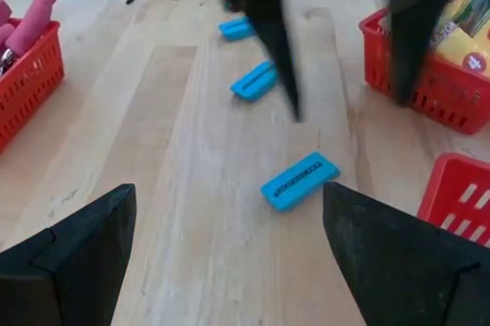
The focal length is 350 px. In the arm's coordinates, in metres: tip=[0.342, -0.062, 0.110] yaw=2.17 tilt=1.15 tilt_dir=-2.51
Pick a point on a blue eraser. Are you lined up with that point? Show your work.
Blue eraser: pixel (295, 183)
Going straight down, the gripper lands at: (229, 321)
Error right in the picture ~ 0.048 m
Error up in the picture ~ 0.077 m
Picture right, in the arm's axes = (cos(yaw), sin(yaw)) = (cos(2.17), sin(2.17)) = (-0.564, 0.826)
Picture up, in the arm's axes = (-sin(yaw), cos(yaw)) = (-0.826, -0.564)
Move = error right * picture right + error up * picture up = 0.048 * (-0.564, 0.826) + 0.077 * (-0.826, -0.564) = (-0.091, -0.004) m
Goal = tip + move = (0.342, -0.062) + (-0.091, -0.004) = (0.251, -0.066) m
Length of the move = sqrt((-0.091)**2 + (-0.004)**2) = 0.091 m
Lined up (within 0.02 m)? 0.091 >= 0.02, so no
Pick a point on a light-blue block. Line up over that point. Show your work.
Light-blue block: pixel (237, 29)
Going straight down, the gripper lands at: (229, 321)
Error right in the picture ~ 0.027 m
Error up in the picture ~ 0.274 m
Picture right, in the arm's axes = (cos(yaw), sin(yaw)) = (cos(2.17), sin(2.17)) = (-0.564, 0.826)
Picture up, in the arm's axes = (-sin(yaw), cos(yaw)) = (-0.826, -0.564)
Move = error right * picture right + error up * picture up = 0.027 * (-0.564, 0.826) + 0.274 * (-0.826, -0.564) = (-0.242, -0.132) m
Goal = tip + move = (0.342, -0.062) + (-0.242, -0.132) = (0.100, -0.194) m
Length of the move = sqrt((-0.242)**2 + (-0.132)**2) = 0.276 m
Lined up already (within 0.02 m)? 0.276 >= 0.02, so no
